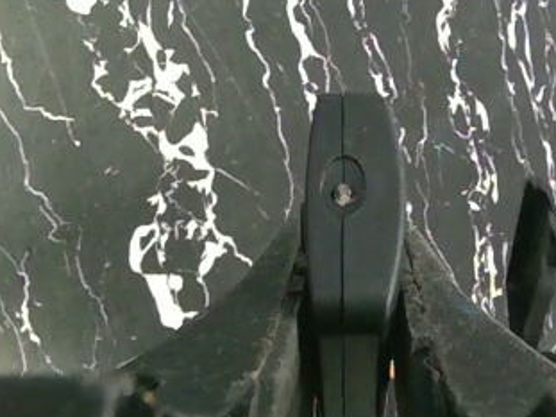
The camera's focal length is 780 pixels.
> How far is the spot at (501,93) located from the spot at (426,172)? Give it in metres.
roughly 0.131 m
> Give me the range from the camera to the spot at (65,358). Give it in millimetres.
I'd say 317 mm.
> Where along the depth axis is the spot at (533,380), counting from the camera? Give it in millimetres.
77 mm from the camera.
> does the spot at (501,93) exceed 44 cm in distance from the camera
yes
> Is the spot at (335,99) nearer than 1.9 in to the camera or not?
no
